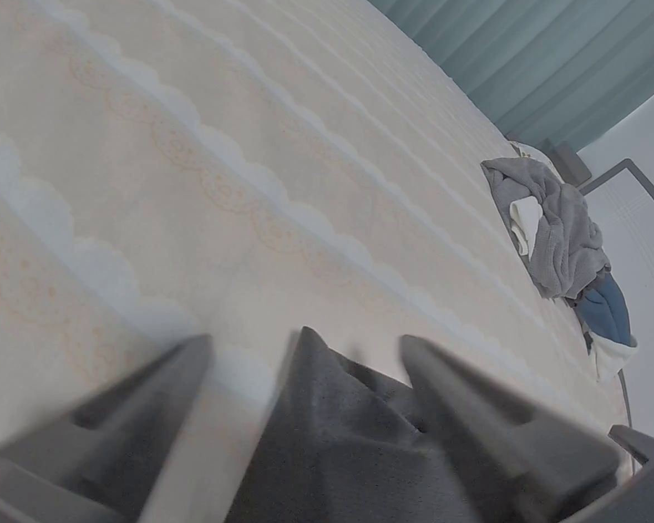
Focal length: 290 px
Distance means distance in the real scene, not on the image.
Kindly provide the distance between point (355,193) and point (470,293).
about 12.4 centimetres

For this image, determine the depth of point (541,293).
about 37.2 centimetres

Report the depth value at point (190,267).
about 9.4 centimetres

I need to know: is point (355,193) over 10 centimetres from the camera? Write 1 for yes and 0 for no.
1

